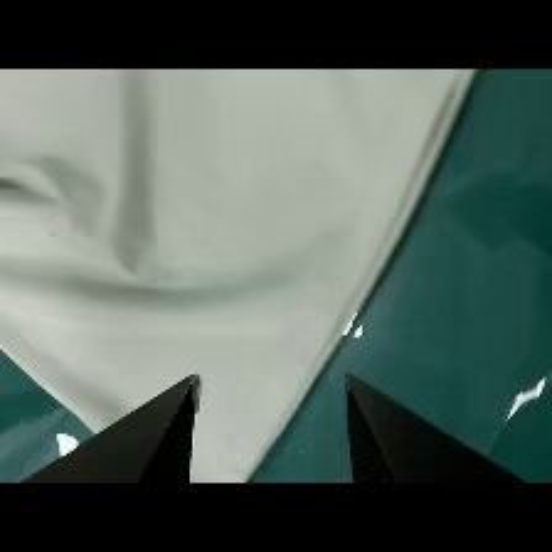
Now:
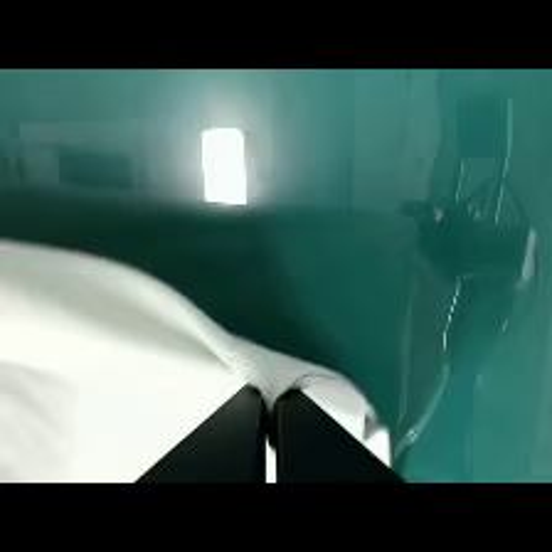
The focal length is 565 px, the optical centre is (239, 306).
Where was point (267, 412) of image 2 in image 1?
on the gripper
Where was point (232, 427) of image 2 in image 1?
on the gripper
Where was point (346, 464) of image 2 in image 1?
on the gripper
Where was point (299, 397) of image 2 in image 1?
on the gripper
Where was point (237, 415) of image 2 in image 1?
on the gripper
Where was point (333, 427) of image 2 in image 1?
on the gripper
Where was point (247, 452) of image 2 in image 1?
on the gripper
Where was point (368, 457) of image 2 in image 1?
on the gripper
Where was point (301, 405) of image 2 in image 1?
on the gripper
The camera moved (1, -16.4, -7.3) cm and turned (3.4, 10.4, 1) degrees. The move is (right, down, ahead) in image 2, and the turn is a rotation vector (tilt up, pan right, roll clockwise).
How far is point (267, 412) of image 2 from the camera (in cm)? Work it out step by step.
Match in image 1: it moves with the camera, so can't triangulate
Estimated depth: about 14.8 cm
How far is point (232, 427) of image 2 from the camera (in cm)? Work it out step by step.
Match in image 1: it moves with the camera, so can't triangulate
Estimated depth: about 12.7 cm
